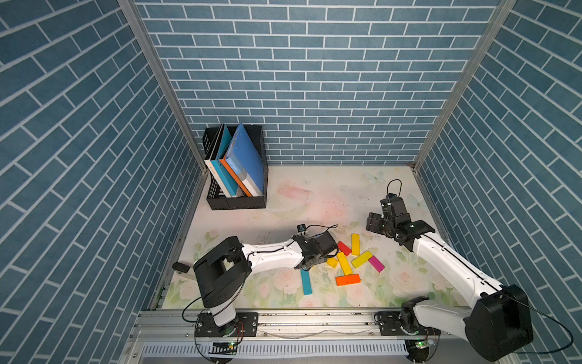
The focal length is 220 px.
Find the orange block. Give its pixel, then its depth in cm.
(345, 280), 85.0 cm
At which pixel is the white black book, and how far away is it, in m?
(222, 186), 0.933 m
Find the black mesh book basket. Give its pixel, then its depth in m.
(219, 200), 0.996 m
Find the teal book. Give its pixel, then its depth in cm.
(225, 178), 89.3 cm
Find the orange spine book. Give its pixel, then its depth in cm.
(240, 185), 94.9 cm
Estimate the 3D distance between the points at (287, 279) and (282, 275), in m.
0.022
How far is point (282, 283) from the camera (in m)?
0.845
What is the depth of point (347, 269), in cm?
87.2
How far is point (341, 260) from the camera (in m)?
0.893
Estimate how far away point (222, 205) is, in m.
1.027
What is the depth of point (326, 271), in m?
0.874
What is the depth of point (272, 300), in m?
0.808
